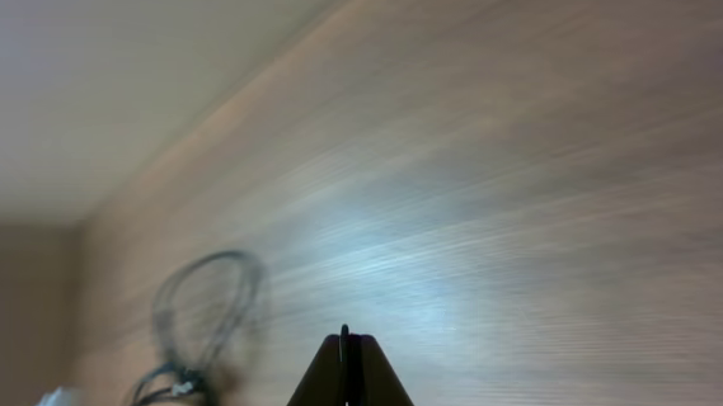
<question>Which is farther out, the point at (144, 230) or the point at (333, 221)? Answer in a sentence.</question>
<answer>Of the point at (144, 230) and the point at (333, 221), the camera is farther from the point at (144, 230).</answer>
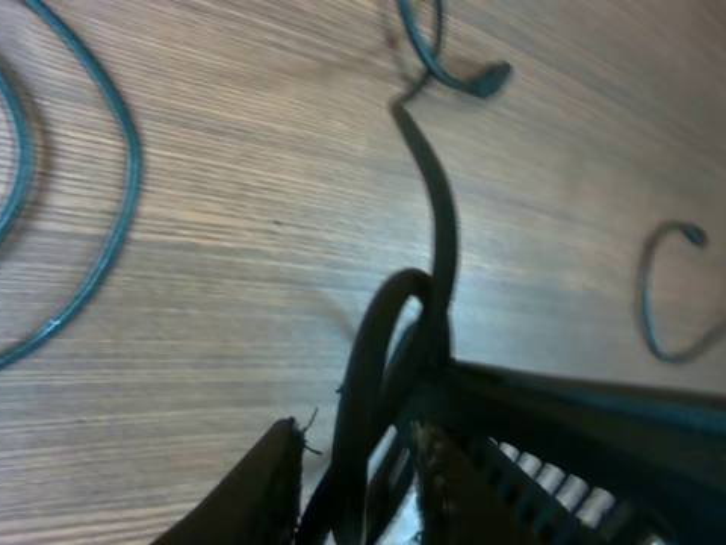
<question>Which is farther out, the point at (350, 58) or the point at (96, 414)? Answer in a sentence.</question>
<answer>Of the point at (350, 58) and the point at (96, 414), the camera is farther from the point at (350, 58).</answer>
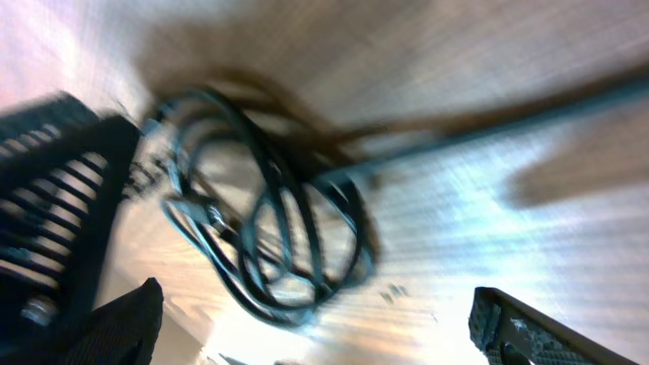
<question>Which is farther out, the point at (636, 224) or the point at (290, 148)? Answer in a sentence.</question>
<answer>Of the point at (636, 224) and the point at (290, 148), the camera is farther from the point at (290, 148).</answer>
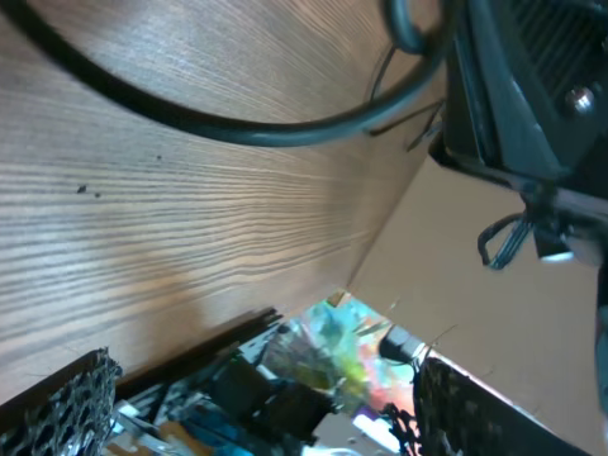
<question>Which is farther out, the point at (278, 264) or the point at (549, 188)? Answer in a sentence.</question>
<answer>Of the point at (278, 264) and the point at (549, 188), the camera is farther from the point at (278, 264).</answer>
